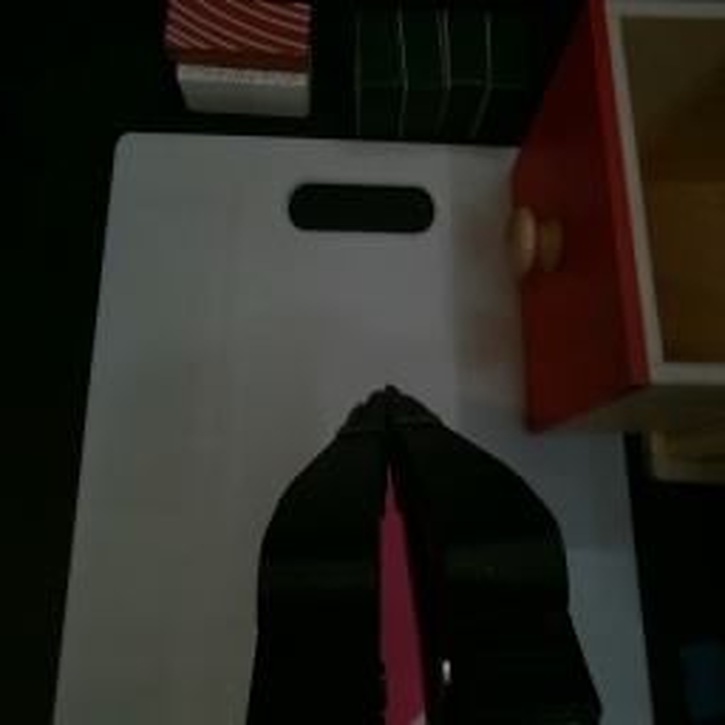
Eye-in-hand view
Q: What's the z-distance of the white cutting board at (256, 369) from the camera?
A: 0.253 metres.
Q: What's the z-distance of the surface at (576, 143) from the camera?
A: 0.201 metres.
Q: What's the z-distance of the surface at (581, 545) from the camera?
A: 0.238 metres.
